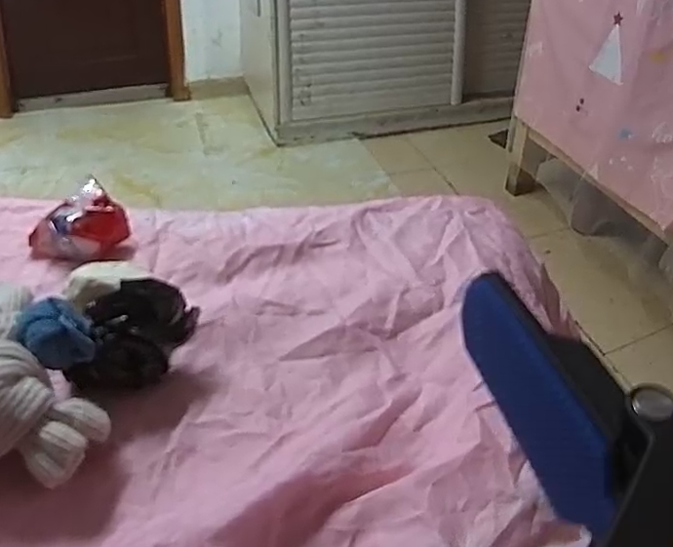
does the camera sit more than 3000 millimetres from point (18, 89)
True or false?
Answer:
False.
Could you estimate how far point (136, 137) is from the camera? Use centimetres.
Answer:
222.5 centimetres.
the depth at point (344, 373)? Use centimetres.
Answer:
30.3 centimetres.
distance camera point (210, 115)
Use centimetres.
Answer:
241.6 centimetres.
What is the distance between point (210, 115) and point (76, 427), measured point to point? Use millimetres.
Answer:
2344 millimetres.
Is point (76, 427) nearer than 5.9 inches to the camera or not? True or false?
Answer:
False.
